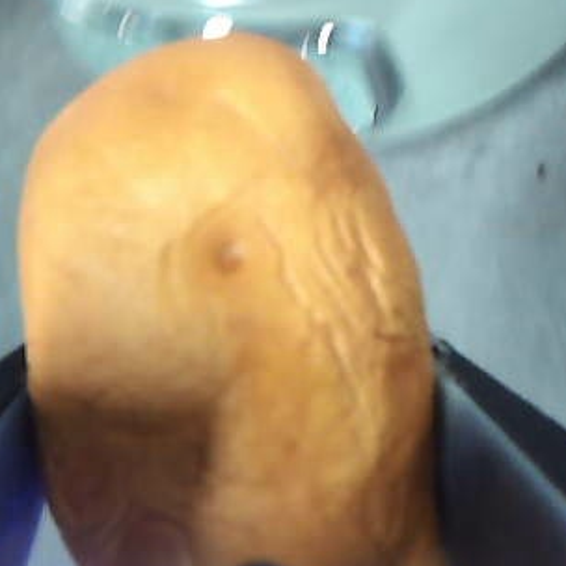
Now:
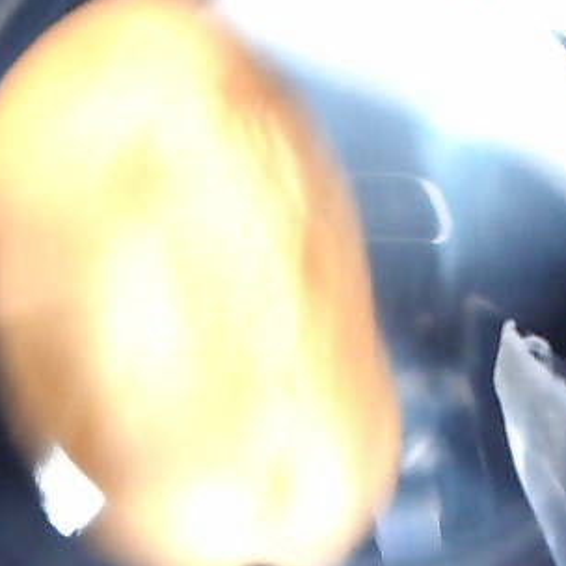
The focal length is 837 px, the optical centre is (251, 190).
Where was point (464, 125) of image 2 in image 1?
out of view
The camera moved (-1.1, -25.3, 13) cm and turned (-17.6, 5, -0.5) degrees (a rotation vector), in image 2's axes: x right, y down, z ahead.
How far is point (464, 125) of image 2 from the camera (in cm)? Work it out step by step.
In image 1: out of view, so can't triangulate
Depth by eye ≈ 18.5 cm
